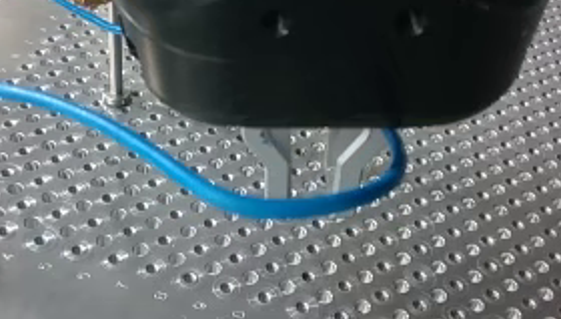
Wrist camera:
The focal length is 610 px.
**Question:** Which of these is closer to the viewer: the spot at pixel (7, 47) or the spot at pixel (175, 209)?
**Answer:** Should be the spot at pixel (175, 209).

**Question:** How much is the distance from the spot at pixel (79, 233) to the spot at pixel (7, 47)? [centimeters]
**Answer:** They're about 19.0cm apart.

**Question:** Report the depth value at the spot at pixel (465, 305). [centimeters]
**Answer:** About 32.8cm from the camera.

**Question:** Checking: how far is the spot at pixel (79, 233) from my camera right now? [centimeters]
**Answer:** 32.3cm or so.

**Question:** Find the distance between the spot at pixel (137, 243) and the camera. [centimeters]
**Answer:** I'd say 32.4cm.

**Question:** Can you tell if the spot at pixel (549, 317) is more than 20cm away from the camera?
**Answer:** yep

